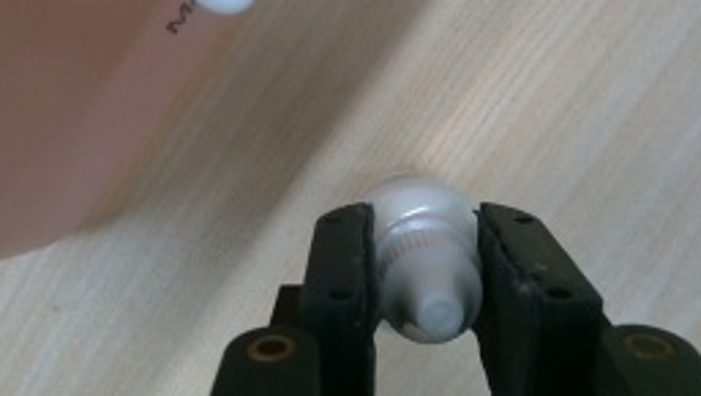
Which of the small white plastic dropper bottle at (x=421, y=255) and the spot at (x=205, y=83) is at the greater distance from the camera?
The spot at (x=205, y=83), it's more distant.
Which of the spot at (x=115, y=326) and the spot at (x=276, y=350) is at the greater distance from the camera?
The spot at (x=115, y=326), it's more distant.
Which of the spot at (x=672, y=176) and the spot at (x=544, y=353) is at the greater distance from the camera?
The spot at (x=672, y=176), it's more distant.
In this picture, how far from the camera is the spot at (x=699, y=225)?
Somewhere near 16.5 cm.
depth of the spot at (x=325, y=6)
That's 16.6 cm.
